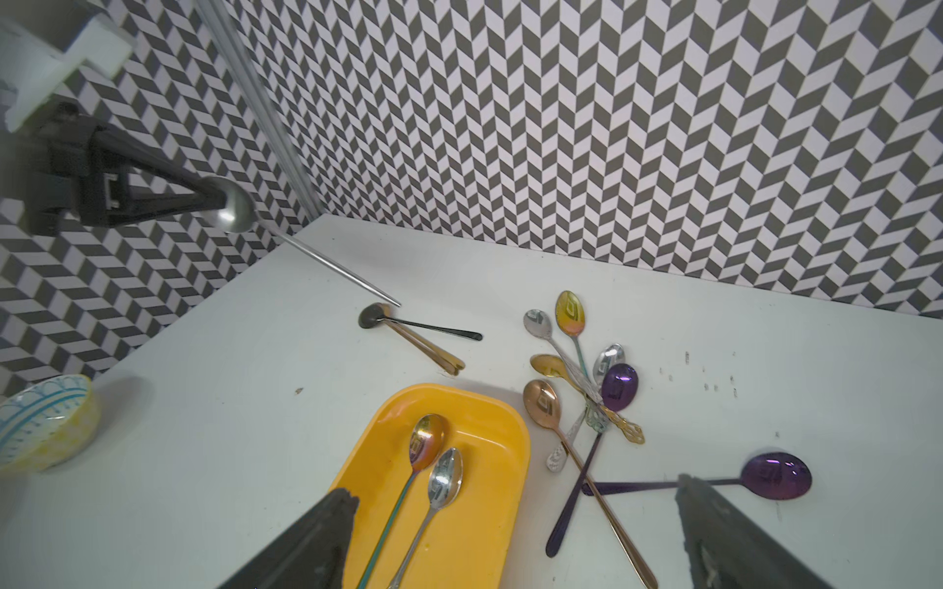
**Question:** Reading the picture like a line of English text, which of the purple spoon located at (x=774, y=475) or the round-bowled silver spoon located at (x=447, y=471) would you reach first?
**Answer:** the round-bowled silver spoon

**Question:** If the gripper were directly over the purple spoon located at (x=774, y=475) but should be over the round-bowled silver spoon located at (x=447, y=471), which way should it shift to correct the error, left or right?
**Answer:** left

